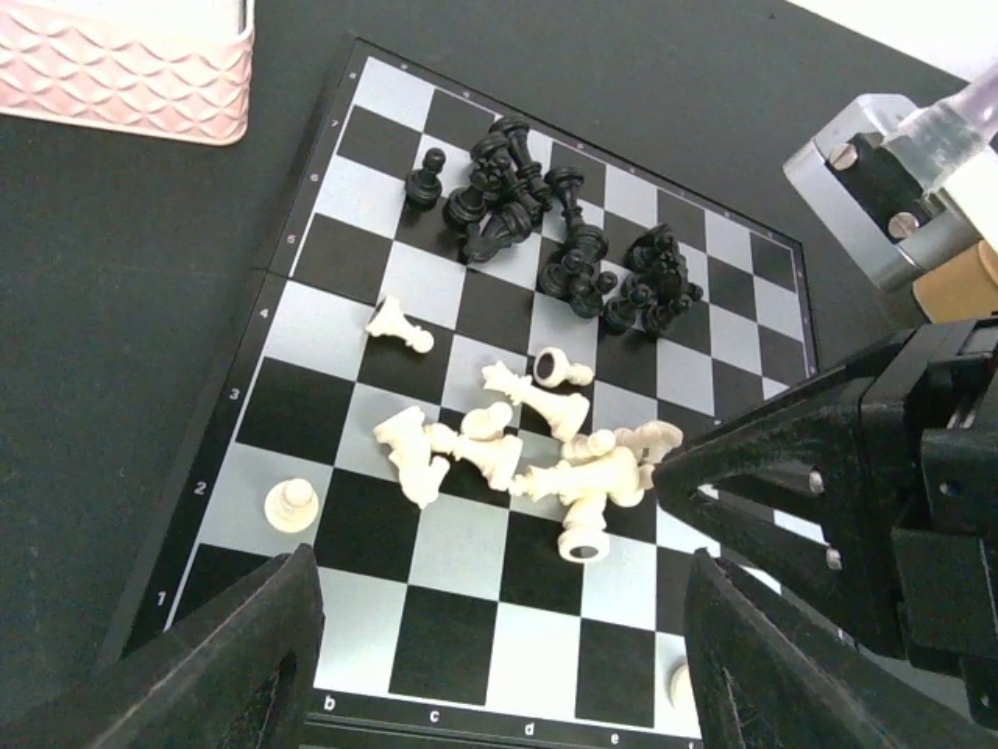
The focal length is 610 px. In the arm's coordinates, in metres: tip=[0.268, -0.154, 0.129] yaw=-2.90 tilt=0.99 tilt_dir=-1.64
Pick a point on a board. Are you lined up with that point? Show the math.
Board: at (470, 635)
Spot straight below the gripper: (356, 637)
Offset right in the picture ≈ 0.035 m
Offset up in the picture ≈ 0.002 m
Picture right, in the arm's axes = (cos(yaw), sin(yaw)) = (cos(-2.90), sin(-2.90)) = (-0.971, -0.239)
Picture up, in the arm's axes = (-sin(yaw), cos(yaw)) = (0.239, -0.971)
Move = offset right × picture right + offset up × picture up = 0.035 × (-0.971, -0.239) + 0.002 × (0.239, -0.971) = (-0.034, -0.010) m
New position = tip + move = (0.268, -0.154) + (-0.034, -0.010) = (0.234, -0.164) m
Length of the move = √((-0.034)² + (-0.010)²) = 0.035 m
Lined up (within 0.02 m)? 0.035 ≥ 0.02, so no
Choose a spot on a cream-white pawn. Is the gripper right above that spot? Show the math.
Cream-white pawn: at (390, 320)
Spot straight below the gripper: (356, 637)
Offset right in the picture ≈ -0.004 m
Offset up in the picture ≈ 0.103 m
Picture right, in the arm's axes = (cos(yaw), sin(yaw)) = (cos(-2.90), sin(-2.90)) = (-0.971, -0.239)
Picture up, in the arm's axes = (-sin(yaw), cos(yaw)) = (0.239, -0.971)
Move = offset right × picture right + offset up × picture up = -0.004 × (-0.971, -0.239) + 0.103 × (0.239, -0.971) = (0.029, -0.099) m
New position = tip + move = (0.268, -0.154) + (0.029, -0.099) = (0.297, -0.253) m
Length of the move = √(0.029² + (-0.099)²) = 0.103 m
Lined up (within 0.02 m)? 0.103 ≥ 0.02, so no
